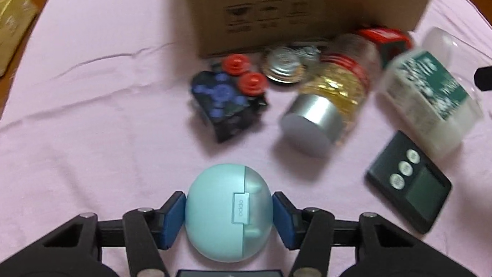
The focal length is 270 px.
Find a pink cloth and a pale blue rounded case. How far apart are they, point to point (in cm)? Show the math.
Pink cloth: pixel (96, 116), depth ≈ 19.9 cm
Pale blue rounded case: pixel (224, 211), depth ≈ 13.3 cm
Gap in the image plane ≈ 11.9 cm
Depth gap = 19.9 - 13.3 = 6.6 cm
Straight-line distance = √(gap in the image plane² + depth gap²) = √(11.9² + 6.6²) = 13.6 cm
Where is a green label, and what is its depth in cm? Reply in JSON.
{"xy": [429, 98], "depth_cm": 15.1}
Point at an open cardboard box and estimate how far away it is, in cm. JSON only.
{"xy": [304, 5], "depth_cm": 18.7}
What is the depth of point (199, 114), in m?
0.184
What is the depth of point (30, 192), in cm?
16.8
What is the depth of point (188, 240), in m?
0.154
